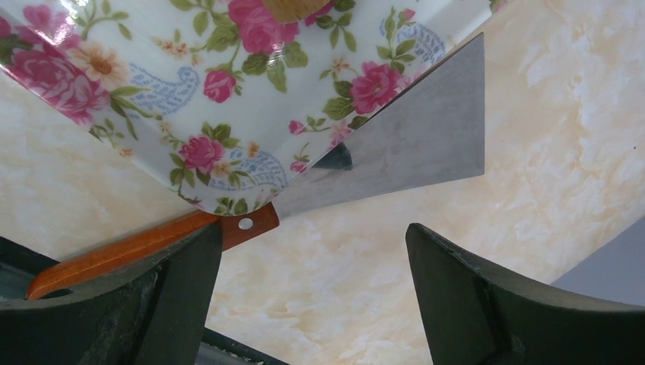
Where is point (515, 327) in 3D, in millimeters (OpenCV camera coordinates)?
(40, 29, 67)

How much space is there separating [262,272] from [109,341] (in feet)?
0.416

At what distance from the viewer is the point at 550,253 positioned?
0.270 meters

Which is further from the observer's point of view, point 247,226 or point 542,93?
point 542,93

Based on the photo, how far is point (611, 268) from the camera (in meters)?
0.312

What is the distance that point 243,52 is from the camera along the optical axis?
5.22 inches

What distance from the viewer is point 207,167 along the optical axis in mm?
151

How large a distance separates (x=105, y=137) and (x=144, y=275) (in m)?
0.063

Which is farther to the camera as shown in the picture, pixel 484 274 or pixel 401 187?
pixel 401 187

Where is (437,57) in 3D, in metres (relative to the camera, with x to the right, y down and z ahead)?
(0.049, -0.055, 0.140)

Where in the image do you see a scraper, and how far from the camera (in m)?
(411, 144), 0.178 m

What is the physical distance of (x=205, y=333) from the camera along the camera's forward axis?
0.206 metres

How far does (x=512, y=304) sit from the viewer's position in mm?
68

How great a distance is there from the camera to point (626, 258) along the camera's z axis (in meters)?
0.312

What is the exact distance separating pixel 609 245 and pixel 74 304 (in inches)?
15.04

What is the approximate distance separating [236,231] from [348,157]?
0.221 ft

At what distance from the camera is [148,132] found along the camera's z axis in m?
0.135

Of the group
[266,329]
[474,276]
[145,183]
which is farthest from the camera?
[266,329]
